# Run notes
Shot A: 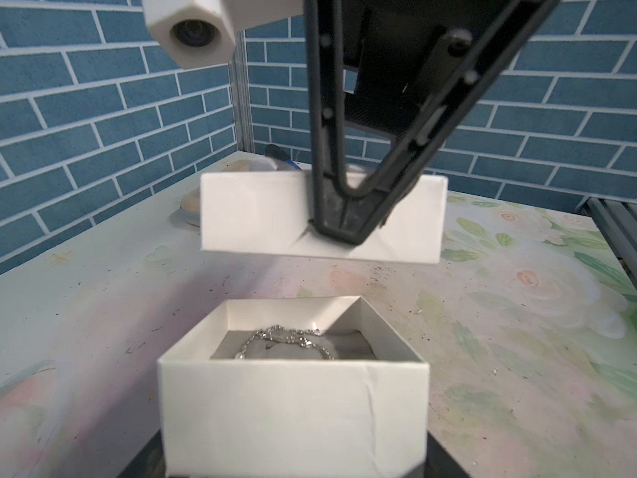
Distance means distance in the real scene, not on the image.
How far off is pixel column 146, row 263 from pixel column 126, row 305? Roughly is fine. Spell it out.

seven centimetres

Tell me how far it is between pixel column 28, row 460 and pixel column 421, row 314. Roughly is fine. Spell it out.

thirty-five centimetres

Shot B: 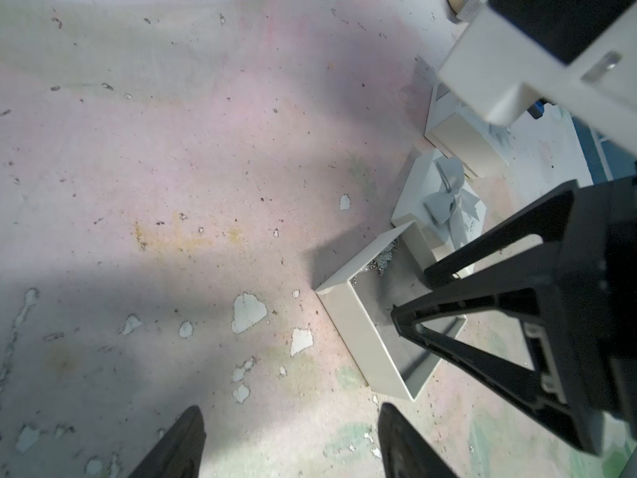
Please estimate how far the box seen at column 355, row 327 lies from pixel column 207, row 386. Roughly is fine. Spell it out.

eight centimetres

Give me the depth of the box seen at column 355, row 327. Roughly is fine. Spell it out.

fifteen centimetres

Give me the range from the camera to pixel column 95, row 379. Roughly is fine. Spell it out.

nine centimetres

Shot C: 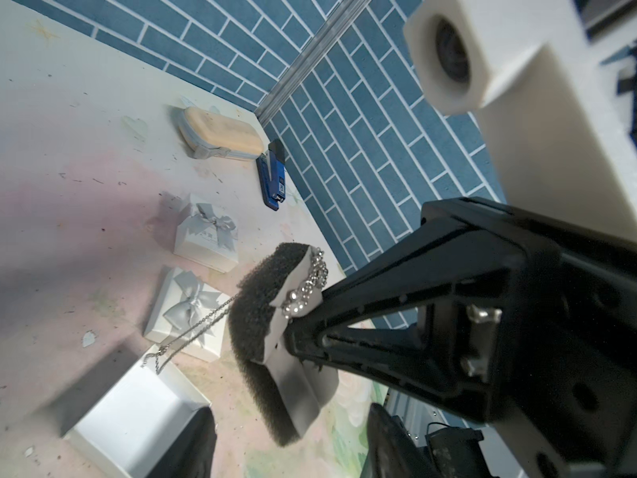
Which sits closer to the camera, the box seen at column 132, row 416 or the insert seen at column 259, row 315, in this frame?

the insert

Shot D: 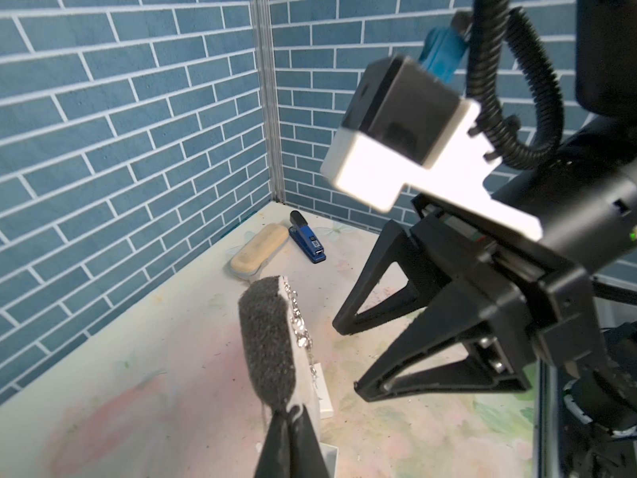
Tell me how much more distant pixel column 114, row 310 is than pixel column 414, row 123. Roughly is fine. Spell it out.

forty-four centimetres

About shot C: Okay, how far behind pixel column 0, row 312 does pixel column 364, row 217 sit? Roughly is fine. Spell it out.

fifty-five centimetres

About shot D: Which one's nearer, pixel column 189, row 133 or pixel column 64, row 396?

pixel column 64, row 396

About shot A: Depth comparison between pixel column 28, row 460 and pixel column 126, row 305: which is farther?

pixel column 126, row 305

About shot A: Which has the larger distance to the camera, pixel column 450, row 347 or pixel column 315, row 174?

pixel column 450, row 347

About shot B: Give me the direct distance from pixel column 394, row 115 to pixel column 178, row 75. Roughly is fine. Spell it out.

seventeen centimetres

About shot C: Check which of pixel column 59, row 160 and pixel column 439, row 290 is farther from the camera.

pixel column 59, row 160

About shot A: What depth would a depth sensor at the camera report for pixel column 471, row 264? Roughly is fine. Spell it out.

thirty-eight centimetres

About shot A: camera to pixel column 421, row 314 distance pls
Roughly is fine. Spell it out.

thirty centimetres

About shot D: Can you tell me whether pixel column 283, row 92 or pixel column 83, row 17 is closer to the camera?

pixel column 83, row 17

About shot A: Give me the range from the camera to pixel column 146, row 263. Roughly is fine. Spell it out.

thirty-three centimetres

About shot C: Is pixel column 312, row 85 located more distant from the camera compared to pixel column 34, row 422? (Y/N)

Y

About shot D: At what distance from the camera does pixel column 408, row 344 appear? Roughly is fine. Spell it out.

fourteen centimetres

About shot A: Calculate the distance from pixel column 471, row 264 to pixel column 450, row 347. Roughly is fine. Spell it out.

fifteen centimetres

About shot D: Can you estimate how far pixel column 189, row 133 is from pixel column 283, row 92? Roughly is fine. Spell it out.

twenty-nine centimetres

